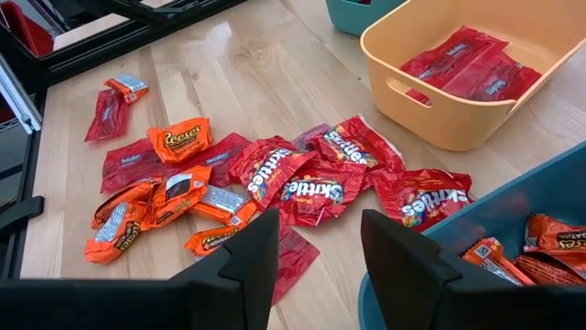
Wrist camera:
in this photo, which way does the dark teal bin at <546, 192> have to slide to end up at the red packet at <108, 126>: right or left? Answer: Left
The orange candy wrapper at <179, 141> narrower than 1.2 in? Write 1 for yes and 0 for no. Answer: 0
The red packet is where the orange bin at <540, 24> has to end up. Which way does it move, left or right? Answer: Left
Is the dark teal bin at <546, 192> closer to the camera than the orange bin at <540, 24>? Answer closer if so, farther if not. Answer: Closer
